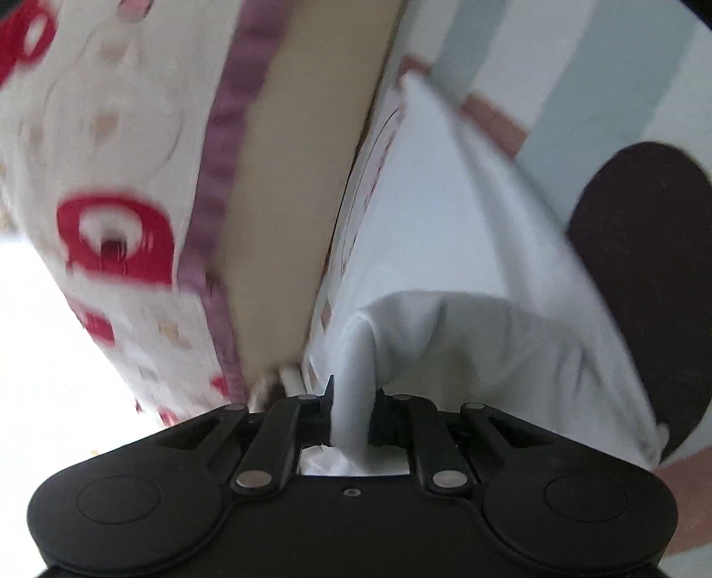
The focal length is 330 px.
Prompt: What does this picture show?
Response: A black gripper is pinching a piece of white cloth that lies on a striped fabric surface, with a patterned red and white fabric to the left.

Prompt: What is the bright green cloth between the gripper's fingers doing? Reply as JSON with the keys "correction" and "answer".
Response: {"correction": "The cloth is white, not bright green.", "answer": "It is being pinched and bunched up between the fingers."}

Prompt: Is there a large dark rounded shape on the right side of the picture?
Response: Yes, there is a large dark rounded shape on the right.

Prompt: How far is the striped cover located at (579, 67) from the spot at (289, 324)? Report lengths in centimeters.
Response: 64.7 cm.

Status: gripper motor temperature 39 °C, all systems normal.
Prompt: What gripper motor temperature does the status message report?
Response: The status message reports a gripper motor temperature of 39 °C.

